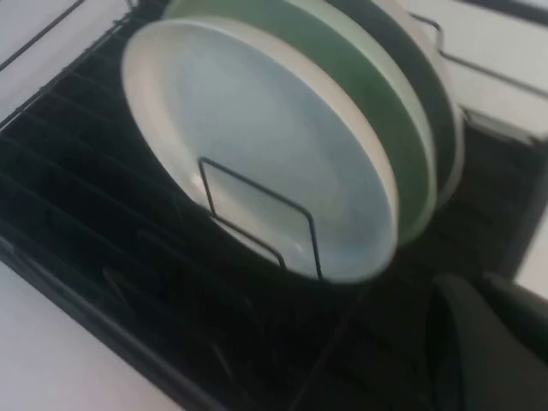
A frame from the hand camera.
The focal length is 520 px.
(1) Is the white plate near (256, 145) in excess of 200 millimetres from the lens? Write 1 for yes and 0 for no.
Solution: 1
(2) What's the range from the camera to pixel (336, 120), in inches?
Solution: Approximately 9.6 inches.
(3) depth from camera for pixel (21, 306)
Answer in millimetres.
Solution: Approximately 398 millimetres.
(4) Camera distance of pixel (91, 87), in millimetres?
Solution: Approximately 481 millimetres.
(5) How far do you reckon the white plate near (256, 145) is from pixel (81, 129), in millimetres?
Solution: Approximately 212 millimetres.
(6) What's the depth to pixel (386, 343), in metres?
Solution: Approximately 0.322 metres.
